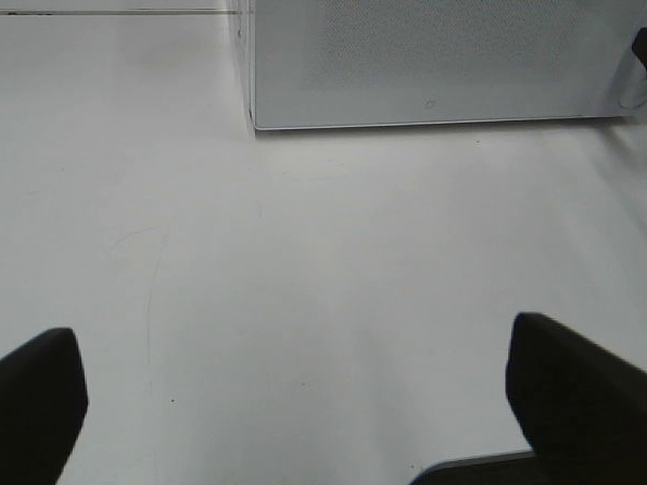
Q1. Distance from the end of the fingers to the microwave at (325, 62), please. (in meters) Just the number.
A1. 0.400

